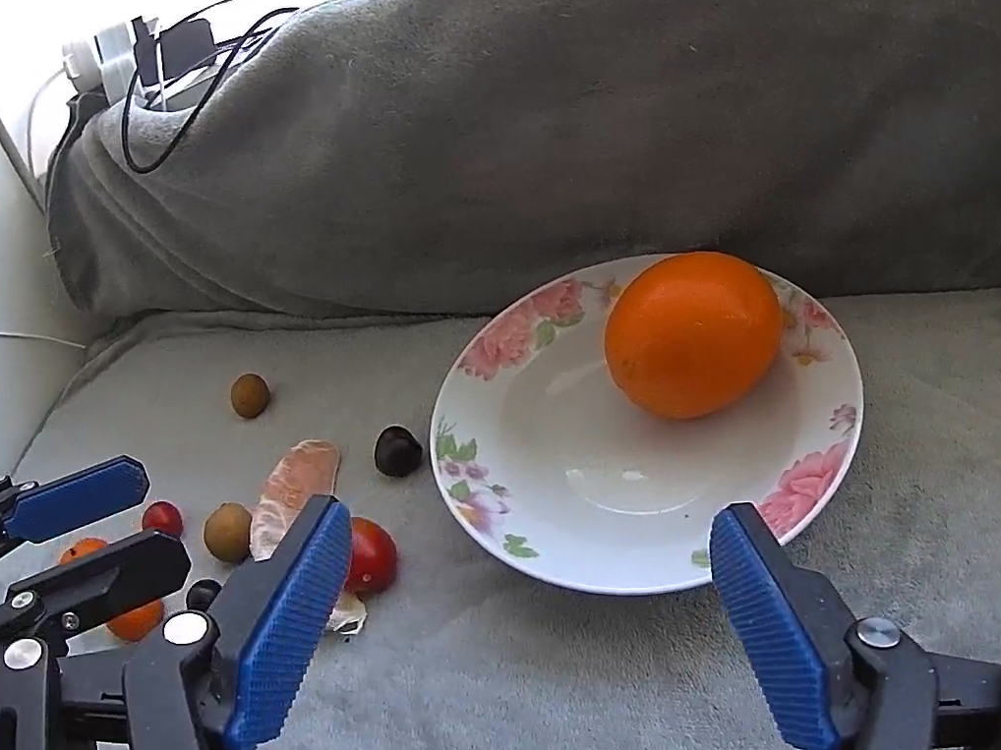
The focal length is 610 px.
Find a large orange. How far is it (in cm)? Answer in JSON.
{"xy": [692, 346], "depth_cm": 22.1}
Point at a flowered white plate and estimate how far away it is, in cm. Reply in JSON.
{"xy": [522, 439], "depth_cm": 26.5}
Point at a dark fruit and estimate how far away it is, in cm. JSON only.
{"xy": [396, 450], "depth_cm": 27.7}
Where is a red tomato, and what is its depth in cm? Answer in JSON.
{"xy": [370, 554], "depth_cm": 23.0}
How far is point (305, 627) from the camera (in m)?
0.086
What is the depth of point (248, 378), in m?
0.351
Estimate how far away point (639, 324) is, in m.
0.230
